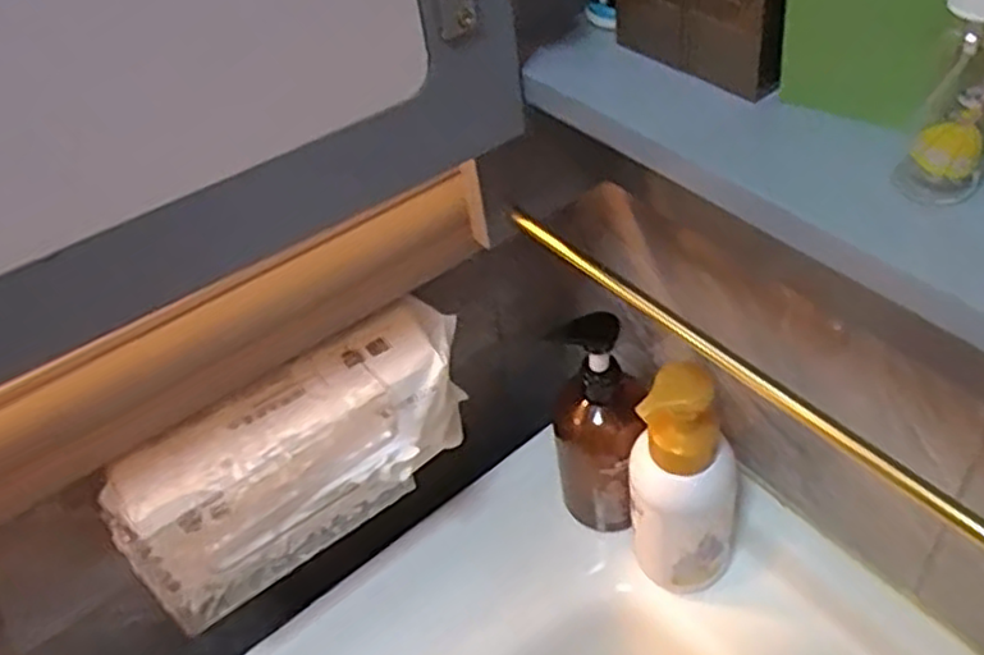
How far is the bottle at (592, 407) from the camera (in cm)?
61.7
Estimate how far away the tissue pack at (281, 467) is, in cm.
55.0
